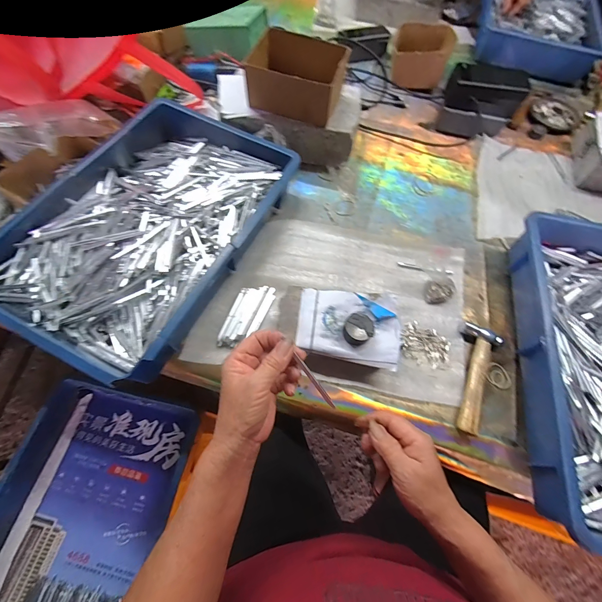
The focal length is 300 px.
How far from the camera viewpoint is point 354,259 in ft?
1.608

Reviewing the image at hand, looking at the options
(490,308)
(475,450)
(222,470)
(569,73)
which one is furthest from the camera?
(569,73)

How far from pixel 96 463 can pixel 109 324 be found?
1.163 feet

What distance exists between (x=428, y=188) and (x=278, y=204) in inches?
11.59

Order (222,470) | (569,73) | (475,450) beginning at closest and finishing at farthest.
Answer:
(222,470) → (475,450) → (569,73)

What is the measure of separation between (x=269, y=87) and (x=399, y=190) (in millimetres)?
285

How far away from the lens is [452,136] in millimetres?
629

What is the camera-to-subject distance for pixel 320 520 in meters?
0.402

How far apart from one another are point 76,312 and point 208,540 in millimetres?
320

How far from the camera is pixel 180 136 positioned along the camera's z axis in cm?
54.8

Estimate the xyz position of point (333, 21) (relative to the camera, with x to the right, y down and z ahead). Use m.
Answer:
(0.085, -0.728, 0.776)

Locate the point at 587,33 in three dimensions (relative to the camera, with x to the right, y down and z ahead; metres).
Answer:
(0.691, -0.646, 0.720)

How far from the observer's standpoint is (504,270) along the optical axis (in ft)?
1.640

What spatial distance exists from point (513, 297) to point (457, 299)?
0.305 ft

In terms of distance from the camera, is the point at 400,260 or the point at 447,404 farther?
the point at 400,260

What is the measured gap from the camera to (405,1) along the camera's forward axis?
29.37 inches

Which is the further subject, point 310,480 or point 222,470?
point 310,480

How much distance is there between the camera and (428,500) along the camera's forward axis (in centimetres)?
27.3

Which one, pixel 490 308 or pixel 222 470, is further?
pixel 490 308

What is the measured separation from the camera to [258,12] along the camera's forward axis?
0.581 metres

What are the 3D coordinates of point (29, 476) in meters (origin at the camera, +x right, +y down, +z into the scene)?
(-0.485, 0.314, 0.532)

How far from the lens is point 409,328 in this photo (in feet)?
1.491

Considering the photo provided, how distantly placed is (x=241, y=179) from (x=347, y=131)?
20.2 centimetres
